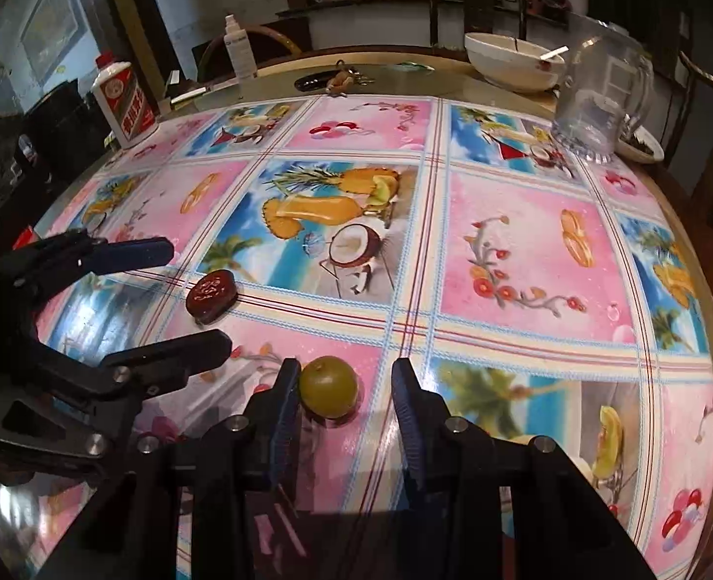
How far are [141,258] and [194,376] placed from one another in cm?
7.8

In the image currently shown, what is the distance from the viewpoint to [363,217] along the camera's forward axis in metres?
0.19

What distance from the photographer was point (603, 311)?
13.3cm

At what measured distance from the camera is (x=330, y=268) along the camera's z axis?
0.17 metres

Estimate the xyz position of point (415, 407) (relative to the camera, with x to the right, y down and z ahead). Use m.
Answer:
(0.019, 0.037, 0.090)

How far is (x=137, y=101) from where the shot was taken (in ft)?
1.02

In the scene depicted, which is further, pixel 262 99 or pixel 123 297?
pixel 262 99

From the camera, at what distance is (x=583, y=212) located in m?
0.18

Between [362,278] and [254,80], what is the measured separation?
507 millimetres

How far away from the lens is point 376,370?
0.433 ft

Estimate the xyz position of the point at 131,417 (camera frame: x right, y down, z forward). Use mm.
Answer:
(-70, 40, 69)

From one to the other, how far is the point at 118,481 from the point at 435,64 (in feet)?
2.15

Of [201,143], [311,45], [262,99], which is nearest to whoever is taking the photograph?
[201,143]

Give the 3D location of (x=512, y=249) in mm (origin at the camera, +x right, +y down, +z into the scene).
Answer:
(93, -24, 163)

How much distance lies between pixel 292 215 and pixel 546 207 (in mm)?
181

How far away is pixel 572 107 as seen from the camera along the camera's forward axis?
0.669 ft

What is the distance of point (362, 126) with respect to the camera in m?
0.26

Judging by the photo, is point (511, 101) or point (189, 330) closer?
point (189, 330)

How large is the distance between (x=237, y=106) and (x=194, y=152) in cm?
13.0

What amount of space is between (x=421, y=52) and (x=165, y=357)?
29.92 inches

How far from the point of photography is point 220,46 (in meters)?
1.13

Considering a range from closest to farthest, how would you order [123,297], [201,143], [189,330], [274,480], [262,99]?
[274,480], [189,330], [123,297], [201,143], [262,99]

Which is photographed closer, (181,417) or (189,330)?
(181,417)
